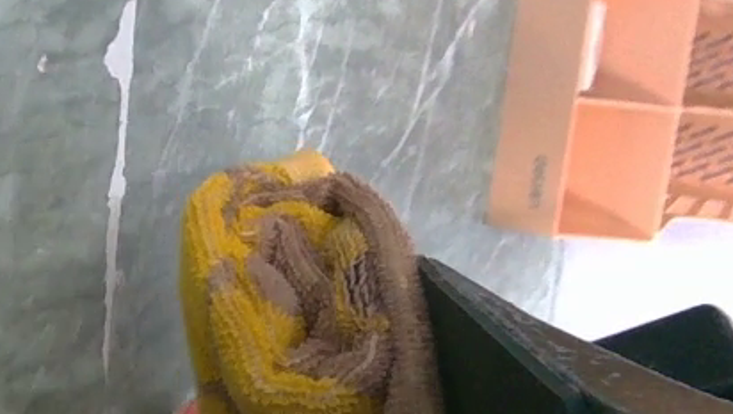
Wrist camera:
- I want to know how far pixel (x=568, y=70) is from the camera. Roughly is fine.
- I'd say 19in.
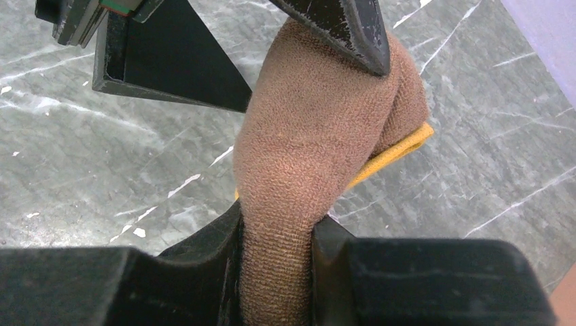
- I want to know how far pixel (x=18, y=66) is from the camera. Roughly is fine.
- I'd say 9in.
